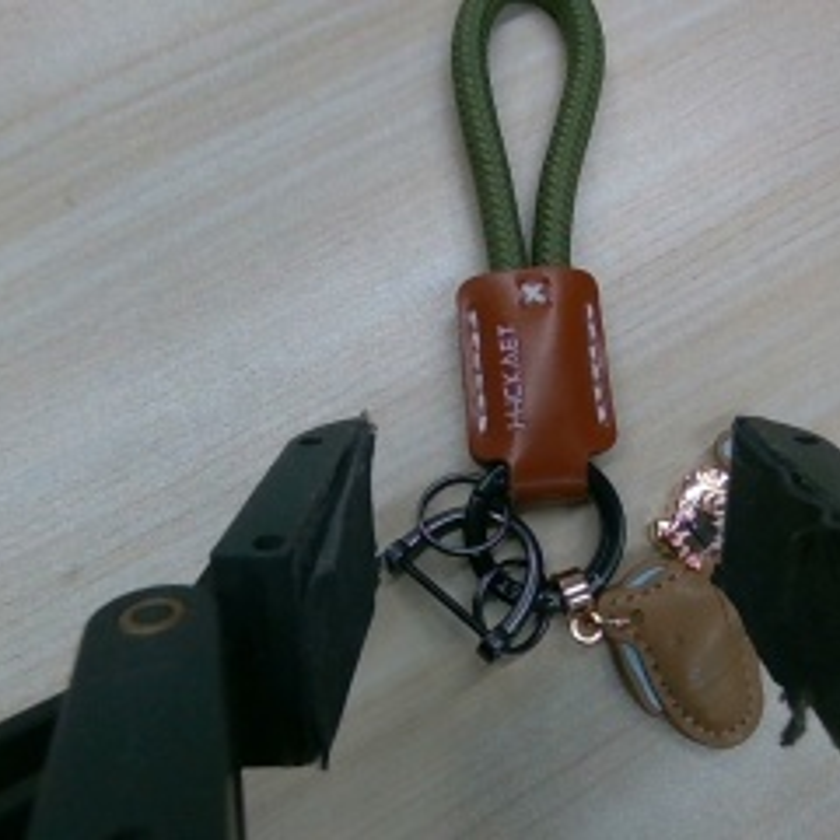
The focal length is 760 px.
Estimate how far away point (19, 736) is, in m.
0.06
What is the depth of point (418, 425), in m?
0.14
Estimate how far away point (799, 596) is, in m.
0.08
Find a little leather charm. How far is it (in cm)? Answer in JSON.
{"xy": [673, 624], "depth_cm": 12.8}
